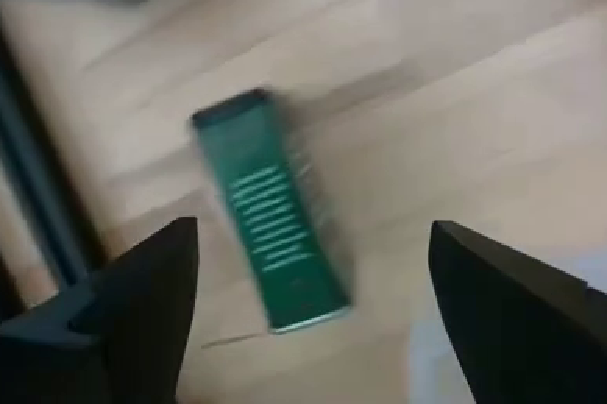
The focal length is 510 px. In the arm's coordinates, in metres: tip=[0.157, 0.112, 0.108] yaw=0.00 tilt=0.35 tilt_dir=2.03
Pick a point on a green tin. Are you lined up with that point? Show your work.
Green tin: pixel (272, 233)
Spot straight below the gripper: (317, 204)
Offset right in the picture ≈ -0.015 m
Offset up in the picture ≈ -0.009 m
Picture right, in the arm's axes = (cos(yaw), sin(yaw)) = (cos(0.00), sin(0.00)) = (1.000, 0.000)
Picture up, in the arm's axes = (-sin(yaw), cos(yaw)) = (0.000, 1.000)
Move = offset right × picture right + offset up × picture up = -0.015 × (1.000, 0.000) + (-0.009) × (0.000, 1.000) = (-0.015, -0.009) m
Target = tip + move = (0.157, 0.112) + (-0.015, -0.009) = (0.142, 0.103) m
Length of the move = √((-0.015)² + (-0.009)²) = 0.017 m
Lined up (within 0.02 m)? 0.017 < 0.02, so yes
